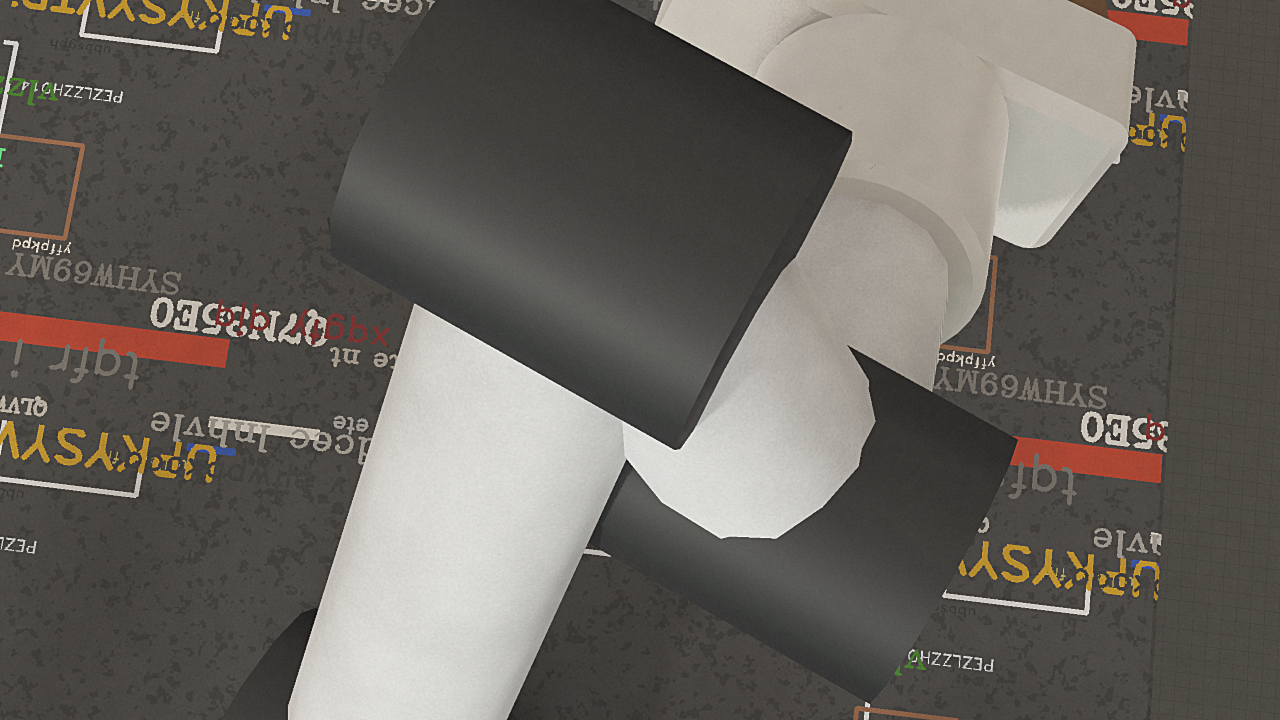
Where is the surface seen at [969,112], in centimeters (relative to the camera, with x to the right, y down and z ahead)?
(8.2, -6.2, 50.9)

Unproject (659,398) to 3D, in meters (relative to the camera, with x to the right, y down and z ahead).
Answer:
(0.003, 0.007, 0.360)

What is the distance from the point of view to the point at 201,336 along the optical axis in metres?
0.750

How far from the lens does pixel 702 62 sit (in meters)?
0.370

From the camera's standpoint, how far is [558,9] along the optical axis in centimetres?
36.3

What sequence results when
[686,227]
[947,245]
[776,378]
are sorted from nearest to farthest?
[686,227] < [776,378] < [947,245]

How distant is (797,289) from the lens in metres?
0.403

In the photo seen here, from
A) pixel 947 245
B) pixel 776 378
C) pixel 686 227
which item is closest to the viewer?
pixel 686 227

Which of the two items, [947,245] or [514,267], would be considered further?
[947,245]

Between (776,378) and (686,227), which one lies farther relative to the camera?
(776,378)

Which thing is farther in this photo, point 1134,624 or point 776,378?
point 1134,624

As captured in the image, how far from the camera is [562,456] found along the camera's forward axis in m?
0.400

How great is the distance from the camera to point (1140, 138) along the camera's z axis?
0.777 metres

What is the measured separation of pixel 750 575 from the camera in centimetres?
43.3

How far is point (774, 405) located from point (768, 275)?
1.78 inches

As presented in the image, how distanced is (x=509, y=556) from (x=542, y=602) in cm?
2.6

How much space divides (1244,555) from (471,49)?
1449 mm

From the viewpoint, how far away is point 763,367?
15.55 inches

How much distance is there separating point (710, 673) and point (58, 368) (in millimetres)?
261

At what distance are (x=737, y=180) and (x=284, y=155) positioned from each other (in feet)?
1.459

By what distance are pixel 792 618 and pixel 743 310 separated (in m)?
0.107

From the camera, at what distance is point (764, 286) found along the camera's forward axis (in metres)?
0.369

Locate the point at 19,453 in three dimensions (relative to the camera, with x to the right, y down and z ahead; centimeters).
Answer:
(-22.4, 3.4, 73.8)
